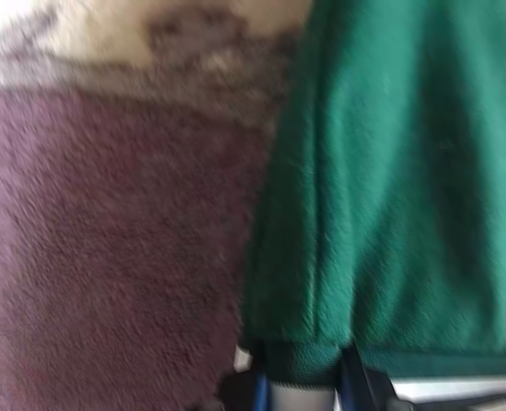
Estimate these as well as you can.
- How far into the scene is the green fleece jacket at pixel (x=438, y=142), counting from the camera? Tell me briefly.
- Maybe 13 centimeters.
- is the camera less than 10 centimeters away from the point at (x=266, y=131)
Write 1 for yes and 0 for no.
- 0
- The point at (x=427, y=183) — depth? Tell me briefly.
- That's 13 centimeters.
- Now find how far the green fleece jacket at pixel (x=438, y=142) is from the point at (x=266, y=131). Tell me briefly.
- Approximately 11 centimeters.
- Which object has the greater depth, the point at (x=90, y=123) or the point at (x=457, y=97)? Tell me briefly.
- I think the point at (x=90, y=123).
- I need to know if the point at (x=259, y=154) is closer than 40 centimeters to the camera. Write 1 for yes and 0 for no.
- 1
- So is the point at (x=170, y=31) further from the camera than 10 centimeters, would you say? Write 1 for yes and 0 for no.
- 1
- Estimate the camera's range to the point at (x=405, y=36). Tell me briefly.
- The camera is 13 centimeters from the point at (x=405, y=36).
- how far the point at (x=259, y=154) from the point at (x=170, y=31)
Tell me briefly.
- About 11 centimeters.
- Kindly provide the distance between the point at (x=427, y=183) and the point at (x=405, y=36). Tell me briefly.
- Best guess: 7 centimeters.
